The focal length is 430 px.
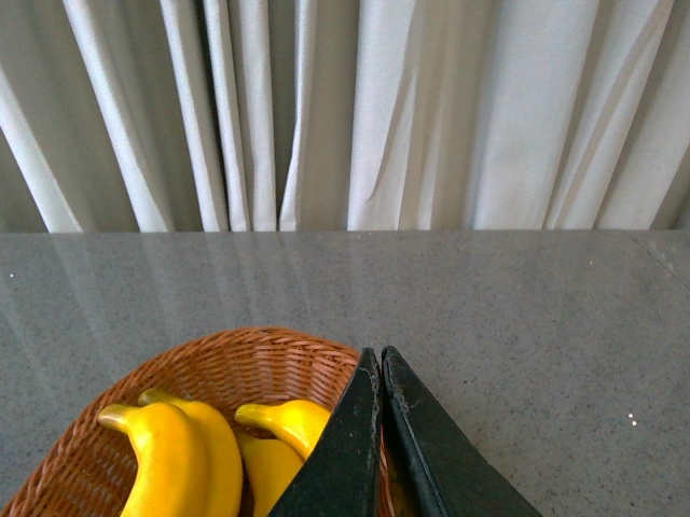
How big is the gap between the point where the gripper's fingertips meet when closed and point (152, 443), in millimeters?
205

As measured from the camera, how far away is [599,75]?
497 millimetres

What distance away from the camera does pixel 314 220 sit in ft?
2.112

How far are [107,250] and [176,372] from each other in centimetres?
34.2

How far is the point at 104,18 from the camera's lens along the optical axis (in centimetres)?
48.8

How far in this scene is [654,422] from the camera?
362 mm

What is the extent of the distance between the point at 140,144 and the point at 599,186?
0.620 metres

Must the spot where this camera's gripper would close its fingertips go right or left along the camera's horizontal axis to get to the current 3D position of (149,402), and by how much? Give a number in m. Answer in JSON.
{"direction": "left", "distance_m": 0.149}

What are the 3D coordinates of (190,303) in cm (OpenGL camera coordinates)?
(-18.1, -4.6, -50.0)

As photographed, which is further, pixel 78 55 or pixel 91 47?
pixel 78 55

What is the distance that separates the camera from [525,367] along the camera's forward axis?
415 millimetres

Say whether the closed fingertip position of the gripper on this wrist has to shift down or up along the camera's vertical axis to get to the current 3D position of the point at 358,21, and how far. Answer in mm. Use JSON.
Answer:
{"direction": "up", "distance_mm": 302}

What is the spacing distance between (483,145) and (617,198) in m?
0.216

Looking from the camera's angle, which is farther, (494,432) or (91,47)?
(91,47)

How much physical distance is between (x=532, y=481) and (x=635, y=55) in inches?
18.14

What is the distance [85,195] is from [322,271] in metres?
0.379

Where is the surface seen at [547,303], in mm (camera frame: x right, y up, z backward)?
(235, -46, -497)

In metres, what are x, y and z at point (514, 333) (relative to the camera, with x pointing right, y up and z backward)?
(0.180, -0.074, -0.455)

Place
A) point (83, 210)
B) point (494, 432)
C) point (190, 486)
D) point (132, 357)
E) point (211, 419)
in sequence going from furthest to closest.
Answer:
point (83, 210) > point (132, 357) > point (494, 432) > point (211, 419) > point (190, 486)

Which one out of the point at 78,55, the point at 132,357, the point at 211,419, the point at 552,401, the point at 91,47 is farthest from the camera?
the point at 78,55

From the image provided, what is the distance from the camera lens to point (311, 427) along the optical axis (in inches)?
11.91

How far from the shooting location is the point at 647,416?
1.206ft

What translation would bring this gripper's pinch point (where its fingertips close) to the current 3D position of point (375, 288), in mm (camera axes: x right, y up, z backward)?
(29, -7, -423)

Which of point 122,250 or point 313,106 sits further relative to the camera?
point 122,250

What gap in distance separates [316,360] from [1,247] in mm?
540

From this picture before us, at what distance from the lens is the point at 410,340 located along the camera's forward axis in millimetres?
446

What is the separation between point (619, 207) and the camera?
61.4cm
